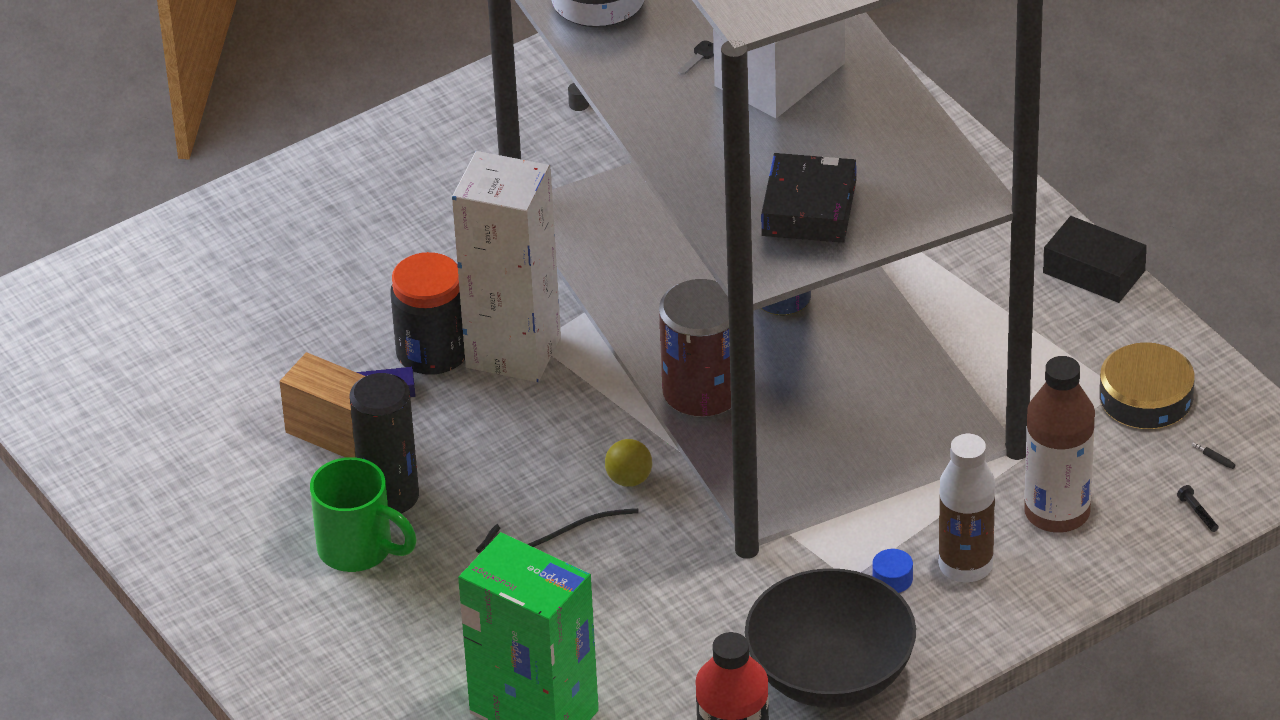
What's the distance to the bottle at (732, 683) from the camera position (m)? 3.99 m
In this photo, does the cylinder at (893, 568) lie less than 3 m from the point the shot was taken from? No
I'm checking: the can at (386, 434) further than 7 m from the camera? No
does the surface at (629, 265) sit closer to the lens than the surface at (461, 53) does Yes
